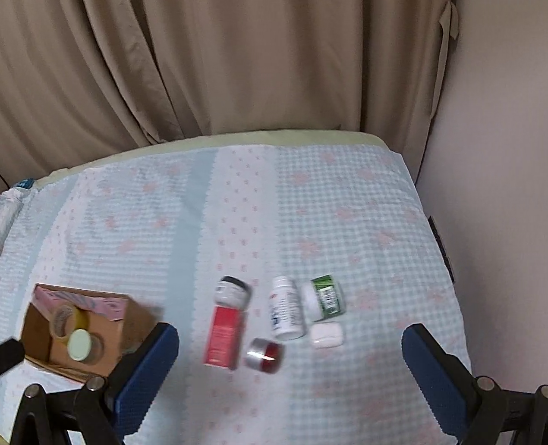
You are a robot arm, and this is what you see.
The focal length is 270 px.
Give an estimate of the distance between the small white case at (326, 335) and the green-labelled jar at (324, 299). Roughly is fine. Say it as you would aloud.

Six centimetres.

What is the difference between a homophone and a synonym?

A homophone sounds the same as another word but has a different meaning, while a synonym has the same or nearly the same meaning as another word.

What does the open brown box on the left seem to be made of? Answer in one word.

Cardboard

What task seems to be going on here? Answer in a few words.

Picking up small household items

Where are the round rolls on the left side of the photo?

The round rolls are inside the open brown box.

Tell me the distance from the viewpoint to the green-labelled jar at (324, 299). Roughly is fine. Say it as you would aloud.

Thirty-eight centimetres.

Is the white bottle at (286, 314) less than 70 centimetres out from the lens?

Yes.

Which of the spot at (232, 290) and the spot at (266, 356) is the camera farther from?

The spot at (232, 290).

